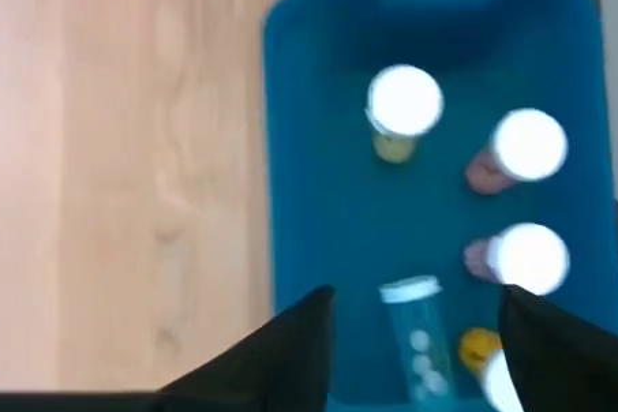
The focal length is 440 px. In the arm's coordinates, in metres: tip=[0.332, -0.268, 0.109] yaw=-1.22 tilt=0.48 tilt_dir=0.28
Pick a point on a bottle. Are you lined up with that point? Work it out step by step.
Bottle: pixel (408, 293)
Where the gripper would land: (389, 291)
Offset right in the image ≈ 0.008 m
Offset up in the image ≈ -0.002 m
Image right, in the arm's axes = (cos(yaw), sin(yaw)) = (cos(-1.22), sin(-1.22)) = (0.344, -0.939)
Image up, in the arm's axes = (-sin(yaw), cos(yaw)) = (0.939, 0.344)
Move = offset right · image right + offset up · image up = 0.008 · (0.344, -0.939) + (-0.002) · (0.939, 0.344) = (0.001, -0.008) m
Goal = tip + move = (0.332, -0.268) + (0.001, -0.008) = (0.333, -0.276) m
Length of the move = √(0.001² + (-0.008)²) = 0.008 m
Lined up (within 0.02 m)? 0.008 < 0.02, so yes
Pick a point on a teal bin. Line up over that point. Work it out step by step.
Teal bin: pixel (375, 221)
Where the gripper would land: (389, 291)
Offset right in the image ≈ -0.006 m
Offset up in the image ≈ 0.034 m
Image right, in the arm's axes = (cos(yaw), sin(yaw)) = (cos(-1.22), sin(-1.22)) = (0.344, -0.939)
Image up, in the arm's axes = (-sin(yaw), cos(yaw)) = (0.939, 0.344)
Move = offset right · image right + offset up · image up = -0.006 · (0.344, -0.939) + 0.034 · (0.939, 0.344) = (0.030, 0.017) m
Goal = tip + move = (0.332, -0.268) + (0.030, 0.017) = (0.362, -0.251) m
Length of the move = √(0.030² + 0.017²) = 0.034 m
Lined up already (within 0.02 m)? 0.034 ≥ 0.02, so no
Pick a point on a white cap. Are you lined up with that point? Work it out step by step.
White cap: pixel (530, 141)
Where the gripper would land: (389, 291)
Offset right in the image ≈ 0.049 m
Offset up in the image ≈ 0.056 m
Image right, in the arm's axes = (cos(yaw), sin(yaw)) = (cos(-1.22), sin(-1.22)) = (0.344, -0.939)
Image up, in the arm's axes = (-sin(yaw), cos(yaw)) = (0.939, 0.344)
Move = offset right · image right + offset up · image up = 0.049 · (0.344, -0.939) + 0.056 · (0.939, 0.344) = (0.069, -0.027) m
Goal = tip + move = (0.332, -0.268) + (0.069, -0.027) = (0.401, -0.295) m
Length of the move = √(0.069² + (-0.027)²) = 0.074 m
Lined up (within 0.02 m)? 0.074 ≥ 0.02, so no
